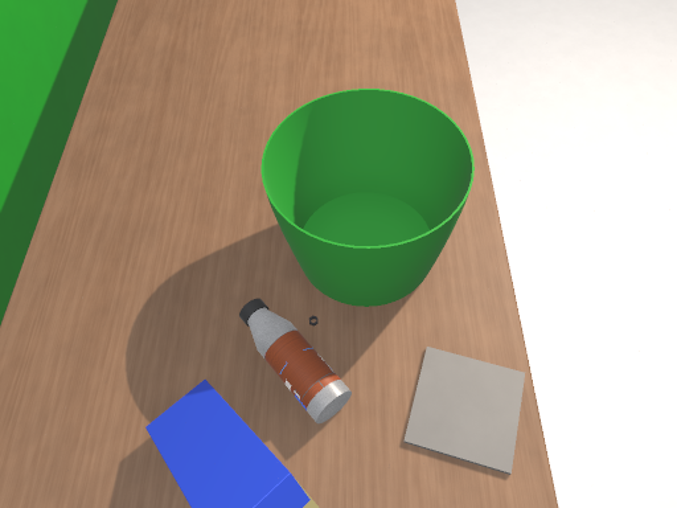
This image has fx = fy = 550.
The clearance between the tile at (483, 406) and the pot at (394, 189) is 0.063 m.
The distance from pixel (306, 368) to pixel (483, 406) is 0.182 m.
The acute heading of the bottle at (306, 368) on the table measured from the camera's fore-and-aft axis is 37 deg.
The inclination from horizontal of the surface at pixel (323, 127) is 83 deg.
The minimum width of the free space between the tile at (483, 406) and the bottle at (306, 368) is 0.062 m.
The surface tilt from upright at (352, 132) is 8 deg.
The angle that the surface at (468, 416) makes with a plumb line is 90 deg.
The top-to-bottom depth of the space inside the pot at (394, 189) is 0.147 m.
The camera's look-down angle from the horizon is 57 deg.
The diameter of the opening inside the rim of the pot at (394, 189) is 0.203 m.
